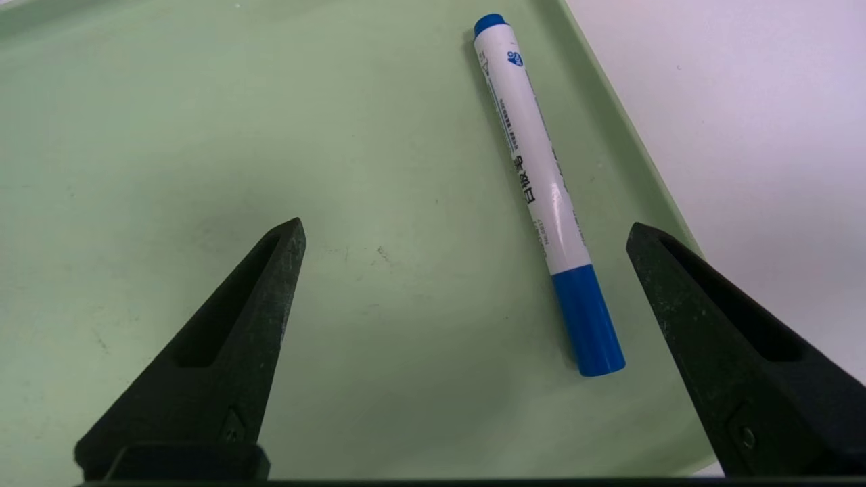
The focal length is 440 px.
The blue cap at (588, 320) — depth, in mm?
~154 millimeters.
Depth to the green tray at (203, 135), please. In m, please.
~0.180 meters.
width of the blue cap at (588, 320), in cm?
~1.6 centimeters.
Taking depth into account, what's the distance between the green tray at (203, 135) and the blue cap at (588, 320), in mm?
~169 millimeters.
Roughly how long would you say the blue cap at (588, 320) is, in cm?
~3.8 centimeters.
